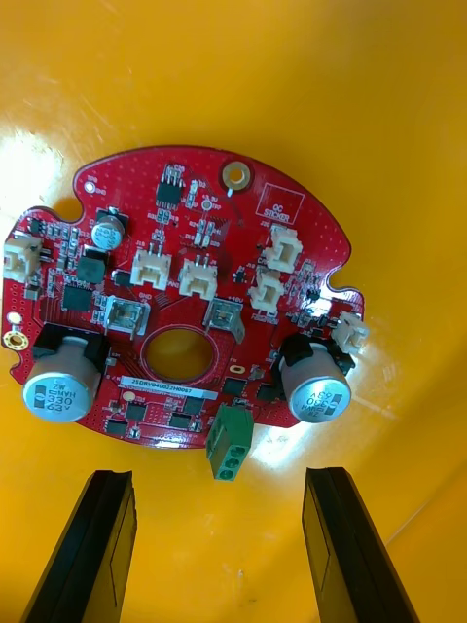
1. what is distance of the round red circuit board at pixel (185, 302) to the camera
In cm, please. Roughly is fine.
That's 10 centimetres.
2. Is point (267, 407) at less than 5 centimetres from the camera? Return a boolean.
false
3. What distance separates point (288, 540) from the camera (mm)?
Maybe 148 millimetres.
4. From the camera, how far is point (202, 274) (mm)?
It's roughly 87 millimetres from the lens.
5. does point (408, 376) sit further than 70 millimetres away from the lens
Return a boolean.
true
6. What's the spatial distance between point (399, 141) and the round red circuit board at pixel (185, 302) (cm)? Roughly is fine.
Straight line: 7 centimetres.
